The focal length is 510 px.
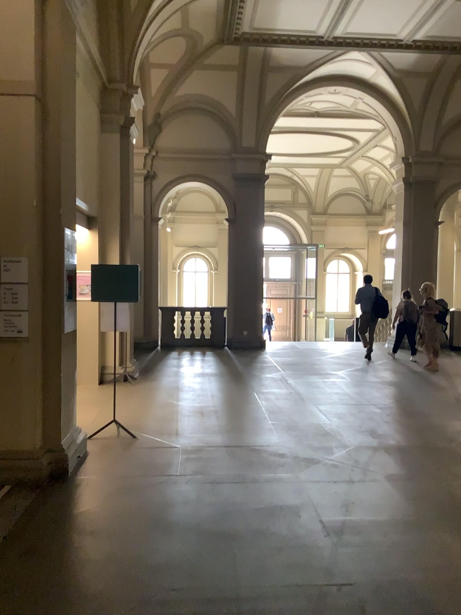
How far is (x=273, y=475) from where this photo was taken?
4.29 m

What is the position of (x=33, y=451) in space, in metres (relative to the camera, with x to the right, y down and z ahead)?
(-1.63, 1.26, 4.25)

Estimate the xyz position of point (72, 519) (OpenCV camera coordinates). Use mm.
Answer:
(-1072, 1484, 3473)

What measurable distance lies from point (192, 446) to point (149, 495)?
1.08 metres

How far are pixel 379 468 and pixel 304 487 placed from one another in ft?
2.62

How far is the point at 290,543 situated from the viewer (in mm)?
3215

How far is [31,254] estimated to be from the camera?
13.6 ft

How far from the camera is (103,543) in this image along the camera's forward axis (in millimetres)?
3166

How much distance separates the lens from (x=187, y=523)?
3434mm

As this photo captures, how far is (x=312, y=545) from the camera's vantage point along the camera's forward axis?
3191 millimetres

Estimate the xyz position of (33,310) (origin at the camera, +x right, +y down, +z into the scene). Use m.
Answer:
(-1.61, 0.07, 4.18)

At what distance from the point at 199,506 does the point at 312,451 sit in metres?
1.51

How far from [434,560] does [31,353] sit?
326cm

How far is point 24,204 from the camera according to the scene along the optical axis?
409 centimetres

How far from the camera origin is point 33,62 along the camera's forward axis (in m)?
4.09

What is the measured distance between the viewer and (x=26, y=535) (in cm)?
322
